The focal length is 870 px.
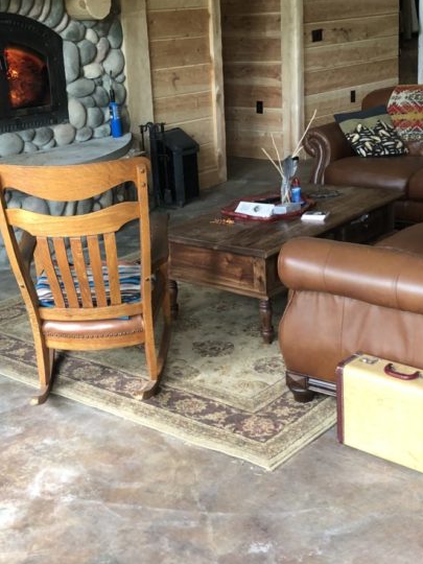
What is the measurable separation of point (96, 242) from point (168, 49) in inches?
130

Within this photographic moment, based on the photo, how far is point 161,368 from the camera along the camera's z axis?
346 centimetres

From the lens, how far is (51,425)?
3146 millimetres

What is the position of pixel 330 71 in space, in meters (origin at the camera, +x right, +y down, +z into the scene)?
(1.04, -1.84, 7.52)

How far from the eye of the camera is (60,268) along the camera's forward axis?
3158mm

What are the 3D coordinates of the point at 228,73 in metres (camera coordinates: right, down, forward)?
(0.15, -1.84, 7.60)

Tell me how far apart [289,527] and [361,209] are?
1.97 metres

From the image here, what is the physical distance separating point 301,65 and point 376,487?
5.09 m

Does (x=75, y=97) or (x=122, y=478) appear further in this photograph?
(x=75, y=97)

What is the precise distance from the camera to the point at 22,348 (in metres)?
3.85

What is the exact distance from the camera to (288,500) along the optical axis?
8.56 feet

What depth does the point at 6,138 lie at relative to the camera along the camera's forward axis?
16.9 ft

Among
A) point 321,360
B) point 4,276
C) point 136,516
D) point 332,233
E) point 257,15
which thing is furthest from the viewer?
point 257,15

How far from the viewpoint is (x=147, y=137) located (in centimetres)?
594

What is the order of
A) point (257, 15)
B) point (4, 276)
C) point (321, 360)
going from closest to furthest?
point (321, 360)
point (4, 276)
point (257, 15)

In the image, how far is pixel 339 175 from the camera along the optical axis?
17.4ft

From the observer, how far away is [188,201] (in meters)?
6.21

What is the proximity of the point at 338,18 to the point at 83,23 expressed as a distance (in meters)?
2.92

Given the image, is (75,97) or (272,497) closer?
(272,497)

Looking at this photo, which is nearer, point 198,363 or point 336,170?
point 198,363

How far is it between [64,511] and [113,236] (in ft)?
3.17

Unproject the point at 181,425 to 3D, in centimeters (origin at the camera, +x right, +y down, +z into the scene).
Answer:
(-11, 51, 308)

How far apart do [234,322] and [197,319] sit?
179 mm
